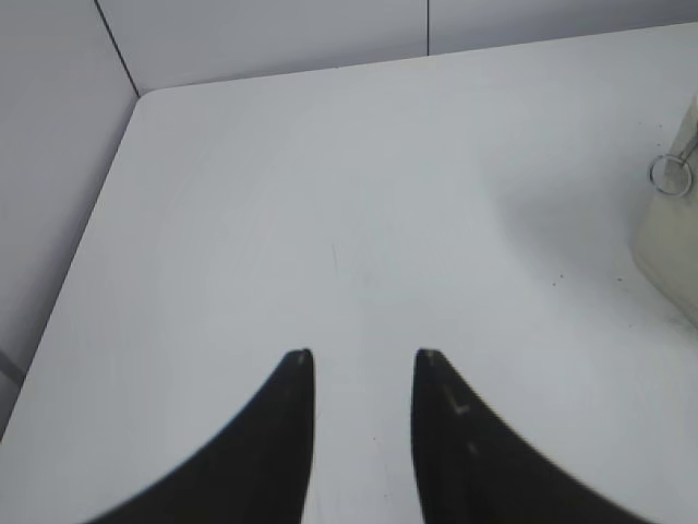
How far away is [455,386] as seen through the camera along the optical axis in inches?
3.86

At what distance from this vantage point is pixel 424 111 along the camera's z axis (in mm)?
622

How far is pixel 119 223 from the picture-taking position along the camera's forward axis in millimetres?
552

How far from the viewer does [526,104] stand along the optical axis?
23.91 inches

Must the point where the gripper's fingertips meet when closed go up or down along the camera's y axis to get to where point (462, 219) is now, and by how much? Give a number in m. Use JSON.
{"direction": "up", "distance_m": 0.058}

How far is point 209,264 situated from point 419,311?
0.199 meters

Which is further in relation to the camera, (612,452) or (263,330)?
(263,330)

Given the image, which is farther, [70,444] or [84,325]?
[84,325]

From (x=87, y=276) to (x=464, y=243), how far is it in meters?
0.350

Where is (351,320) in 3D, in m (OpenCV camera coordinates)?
(0.002, 0.062, 0.437)

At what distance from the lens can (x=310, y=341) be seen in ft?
1.403

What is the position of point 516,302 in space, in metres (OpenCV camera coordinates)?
(0.134, 0.047, 0.430)

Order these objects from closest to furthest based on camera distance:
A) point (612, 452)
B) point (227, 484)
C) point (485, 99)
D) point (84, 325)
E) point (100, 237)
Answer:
point (227, 484)
point (612, 452)
point (84, 325)
point (100, 237)
point (485, 99)

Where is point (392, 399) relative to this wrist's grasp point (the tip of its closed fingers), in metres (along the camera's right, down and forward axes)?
(0.028, 0.076, 0.266)

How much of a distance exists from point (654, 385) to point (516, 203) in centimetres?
19.7

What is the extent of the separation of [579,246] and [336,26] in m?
0.428

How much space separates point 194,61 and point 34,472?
1.721ft

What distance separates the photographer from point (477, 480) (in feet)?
0.232

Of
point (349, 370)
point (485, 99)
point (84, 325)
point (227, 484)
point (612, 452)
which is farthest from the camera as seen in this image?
point (485, 99)

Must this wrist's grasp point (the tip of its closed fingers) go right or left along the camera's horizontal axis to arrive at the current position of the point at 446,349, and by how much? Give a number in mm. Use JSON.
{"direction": "right", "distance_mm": 71}

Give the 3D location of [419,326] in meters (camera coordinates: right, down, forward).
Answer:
(0.056, 0.065, 0.425)

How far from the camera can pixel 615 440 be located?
1.149 ft

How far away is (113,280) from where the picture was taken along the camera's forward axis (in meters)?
0.499

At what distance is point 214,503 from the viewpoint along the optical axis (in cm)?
6.5

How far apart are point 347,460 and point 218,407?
10.5 centimetres

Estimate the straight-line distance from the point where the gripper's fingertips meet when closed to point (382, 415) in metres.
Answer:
0.273

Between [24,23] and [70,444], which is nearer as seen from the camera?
[70,444]
